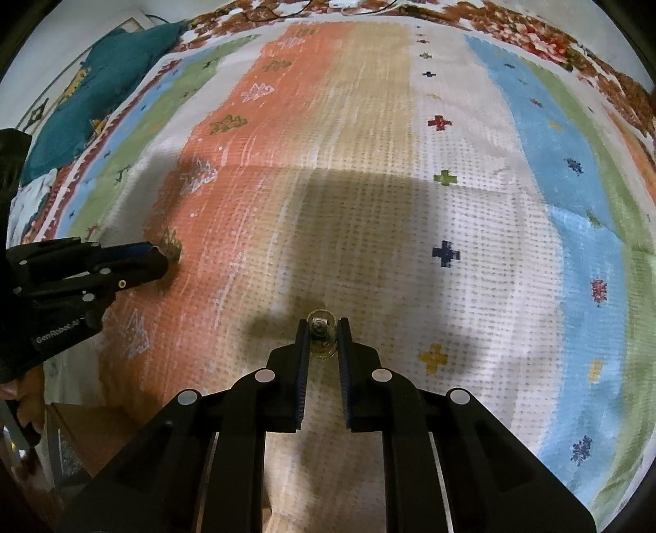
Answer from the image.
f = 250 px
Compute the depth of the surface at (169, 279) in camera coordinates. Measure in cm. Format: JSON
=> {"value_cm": 15.2}
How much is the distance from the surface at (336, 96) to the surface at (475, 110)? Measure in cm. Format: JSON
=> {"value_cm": 13.3}
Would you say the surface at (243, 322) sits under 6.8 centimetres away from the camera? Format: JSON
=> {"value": false}
